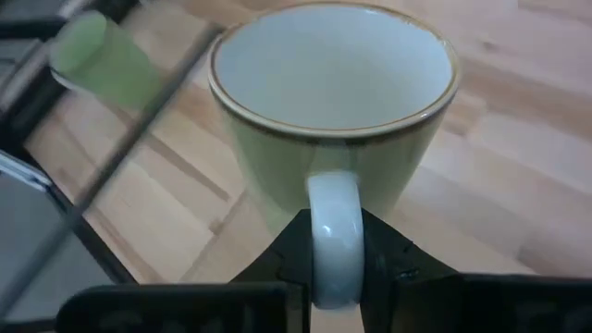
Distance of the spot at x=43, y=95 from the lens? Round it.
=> Its depth is about 19in.
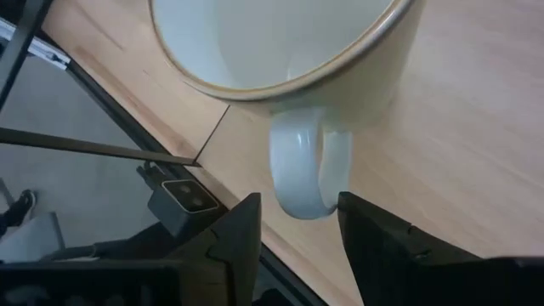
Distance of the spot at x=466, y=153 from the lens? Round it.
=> Its depth is about 6in.
